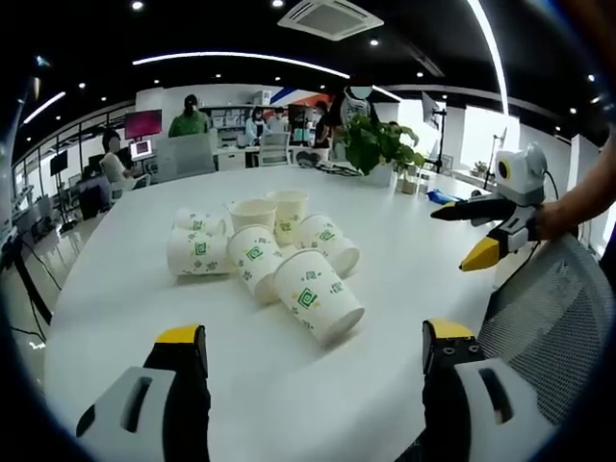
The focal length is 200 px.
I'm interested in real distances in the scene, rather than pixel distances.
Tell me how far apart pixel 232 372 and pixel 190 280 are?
162mm

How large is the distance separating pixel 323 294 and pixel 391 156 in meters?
0.742

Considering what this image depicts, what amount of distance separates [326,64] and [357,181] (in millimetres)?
4519

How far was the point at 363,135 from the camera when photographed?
27.93 inches

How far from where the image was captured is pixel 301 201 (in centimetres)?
33.5

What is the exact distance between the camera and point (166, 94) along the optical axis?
115.53 inches

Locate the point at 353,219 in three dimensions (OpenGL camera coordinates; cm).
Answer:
(9.8, 2.5, -48.3)

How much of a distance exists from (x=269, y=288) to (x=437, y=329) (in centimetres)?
18.1

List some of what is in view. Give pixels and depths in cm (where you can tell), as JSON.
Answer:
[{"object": "potted plant", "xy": [380, 144], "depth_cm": 70.7}, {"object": "white round table", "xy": [144, 318]}]

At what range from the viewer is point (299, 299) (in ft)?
0.601

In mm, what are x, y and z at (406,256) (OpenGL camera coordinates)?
(172, -48, -344)

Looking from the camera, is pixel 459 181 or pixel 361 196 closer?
pixel 361 196

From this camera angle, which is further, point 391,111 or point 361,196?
point 391,111

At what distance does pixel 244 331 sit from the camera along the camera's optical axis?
192mm

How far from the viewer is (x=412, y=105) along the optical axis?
4687 millimetres

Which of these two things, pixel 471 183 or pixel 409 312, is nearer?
pixel 409 312

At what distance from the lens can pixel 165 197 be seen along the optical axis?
60.8cm

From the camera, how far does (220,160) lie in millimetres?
2507
